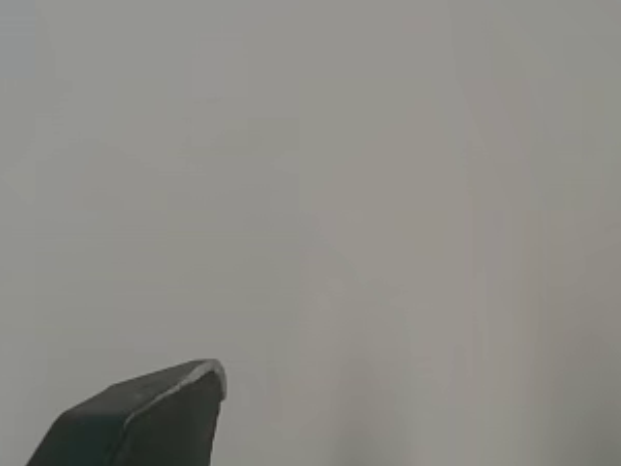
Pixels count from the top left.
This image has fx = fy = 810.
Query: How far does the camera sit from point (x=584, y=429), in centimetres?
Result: Somewhere near 14.2 centimetres.
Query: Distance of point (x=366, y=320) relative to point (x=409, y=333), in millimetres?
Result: That's roughly 9 millimetres.
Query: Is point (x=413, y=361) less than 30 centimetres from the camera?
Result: Yes
